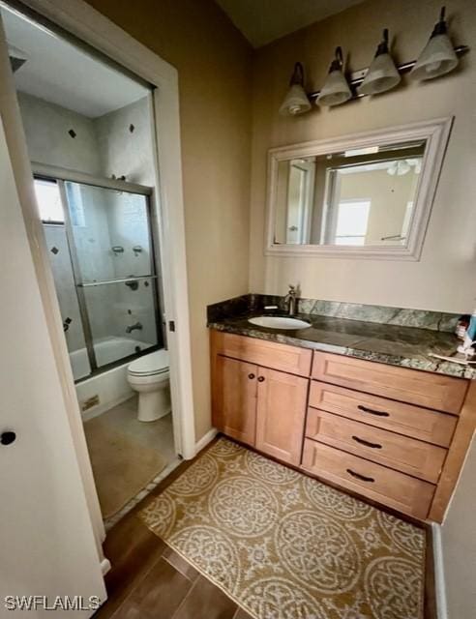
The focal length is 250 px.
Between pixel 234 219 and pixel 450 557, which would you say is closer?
pixel 450 557

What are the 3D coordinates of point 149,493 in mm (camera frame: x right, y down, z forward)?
(-505, 1051, 1442)

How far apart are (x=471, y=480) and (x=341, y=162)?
5.54 ft

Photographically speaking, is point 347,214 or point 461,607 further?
point 347,214

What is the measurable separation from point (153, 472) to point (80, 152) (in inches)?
113

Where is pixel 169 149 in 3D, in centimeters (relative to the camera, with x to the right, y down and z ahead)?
(-33, -77, 122)

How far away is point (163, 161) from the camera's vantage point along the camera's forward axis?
1232mm

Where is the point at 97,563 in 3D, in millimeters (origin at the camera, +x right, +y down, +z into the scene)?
(-513, 926, 922)

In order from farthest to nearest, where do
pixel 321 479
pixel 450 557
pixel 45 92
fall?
1. pixel 45 92
2. pixel 321 479
3. pixel 450 557

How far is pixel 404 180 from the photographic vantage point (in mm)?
1429

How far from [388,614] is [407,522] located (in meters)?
0.45

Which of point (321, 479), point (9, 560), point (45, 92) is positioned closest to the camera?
point (9, 560)

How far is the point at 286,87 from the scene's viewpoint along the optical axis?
160 centimetres

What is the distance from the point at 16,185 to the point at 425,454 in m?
1.86

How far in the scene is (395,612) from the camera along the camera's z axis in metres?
0.98

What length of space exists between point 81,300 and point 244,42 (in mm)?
2420

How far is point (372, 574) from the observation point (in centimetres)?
109

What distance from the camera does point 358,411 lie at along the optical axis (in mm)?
1286

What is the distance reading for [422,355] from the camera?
3.71 ft

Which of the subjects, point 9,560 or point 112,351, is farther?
point 112,351

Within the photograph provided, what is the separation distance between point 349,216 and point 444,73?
28.4 inches

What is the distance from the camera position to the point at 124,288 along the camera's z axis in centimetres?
279

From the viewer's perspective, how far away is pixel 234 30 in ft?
4.83
